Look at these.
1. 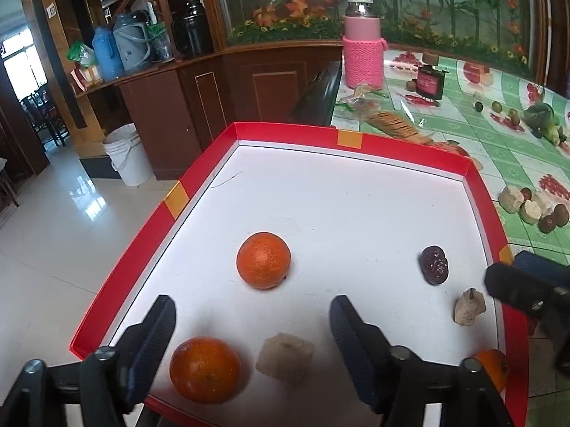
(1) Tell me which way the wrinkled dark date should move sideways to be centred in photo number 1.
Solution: Left
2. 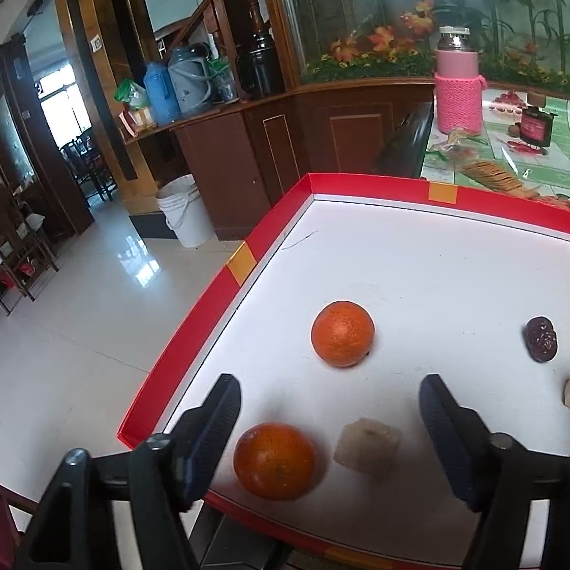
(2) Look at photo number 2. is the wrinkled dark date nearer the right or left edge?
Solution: Right
